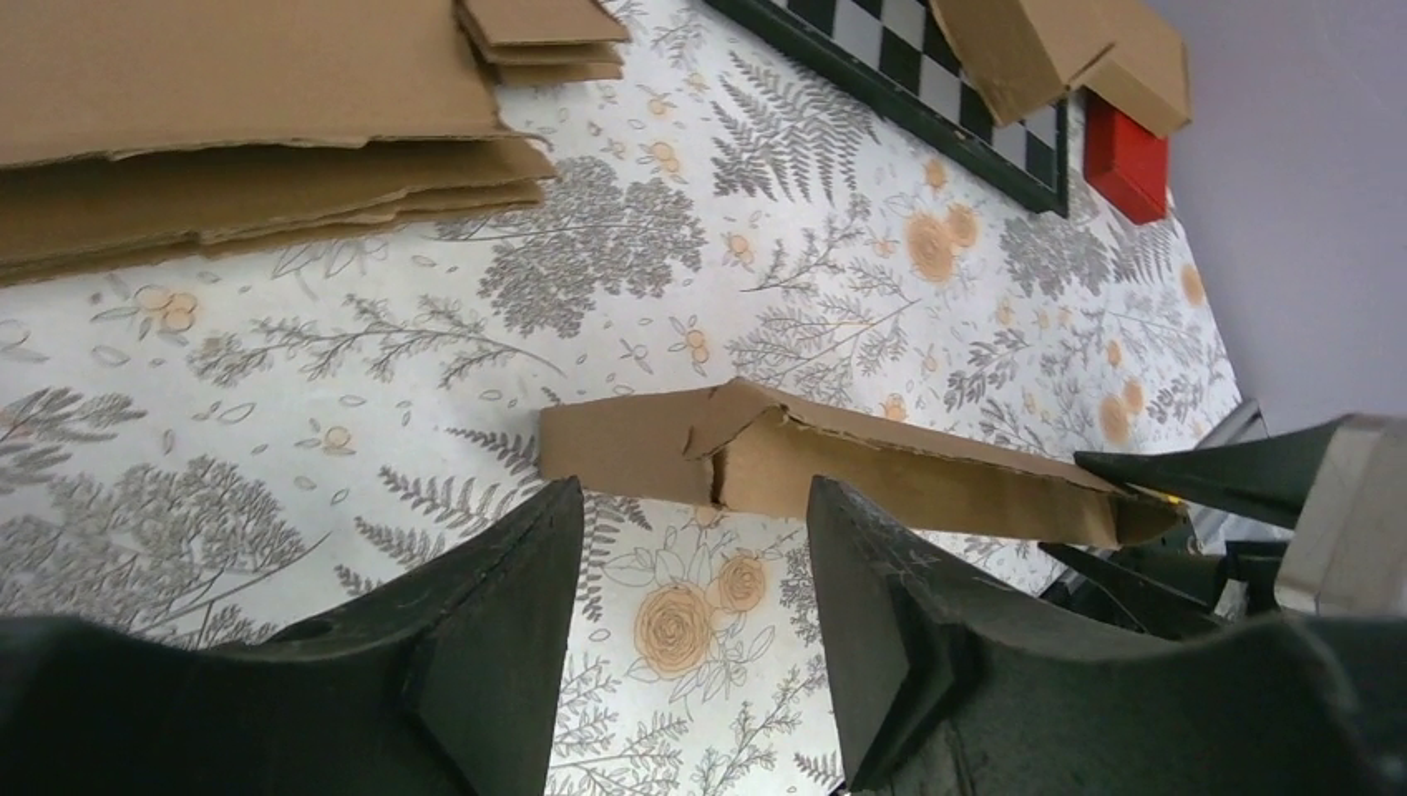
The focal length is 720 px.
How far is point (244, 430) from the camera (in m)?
0.241
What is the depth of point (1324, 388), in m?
0.646
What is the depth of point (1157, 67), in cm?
56.4
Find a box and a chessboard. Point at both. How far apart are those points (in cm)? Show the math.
Box: at (725, 446), depth ≈ 17.9 cm
Chessboard: at (866, 42), depth ≈ 42.3 cm
Difference across the image ≈ 24.5 cm
Depth difference = 42.3 − 17.9 = 24.4 cm
Total distance = √(difference across the image² + depth difference²) = √(24.5² + 24.4²) = 34.6 cm
